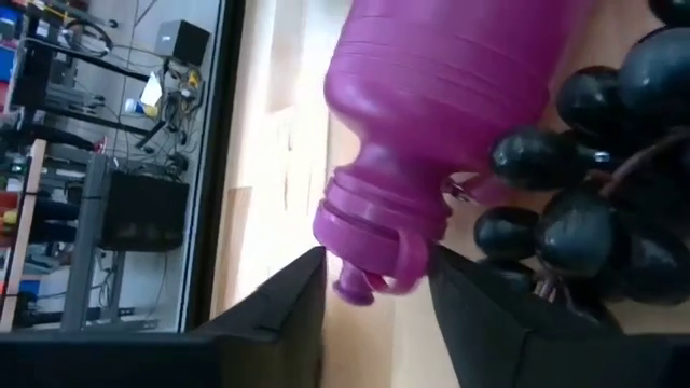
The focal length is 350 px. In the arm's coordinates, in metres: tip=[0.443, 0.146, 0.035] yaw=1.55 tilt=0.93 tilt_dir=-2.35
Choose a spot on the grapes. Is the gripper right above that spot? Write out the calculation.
Grapes: pixel (589, 205)
Spot straight below the gripper: (380, 257)
Gap right in the picture ≈ 0.055 m
Gap up in the picture ≈ 0.010 m
Picture right, in the arm's axes = (cos(yaw), sin(yaw)) = (cos(1.55), sin(1.55)) = (0.021, 1.000)
Picture up, in the arm's axes = (-sin(yaw), cos(yaw)) = (-1.000, 0.021)
Move = gap right * picture right + gap up * picture up = 0.055 * (0.021, 1.000) + 0.010 * (-1.000, 0.021) = (-0.009, 0.055) m
Target = tip + move = (0.443, 0.146) + (-0.009, 0.055) = (0.434, 0.201) m
Distance to move = sqrt((-0.009)^2 + 0.055^2) = 0.056 m
Lined up (within 0.02 m)? 0.056 >= 0.02, so no
